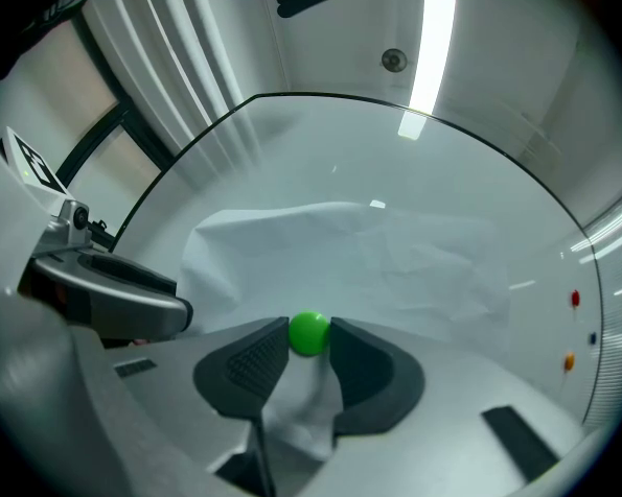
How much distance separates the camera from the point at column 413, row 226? Maybe 126 millimeters.
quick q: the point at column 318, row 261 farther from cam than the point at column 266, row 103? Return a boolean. False
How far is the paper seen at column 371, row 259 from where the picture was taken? 118 millimeters.
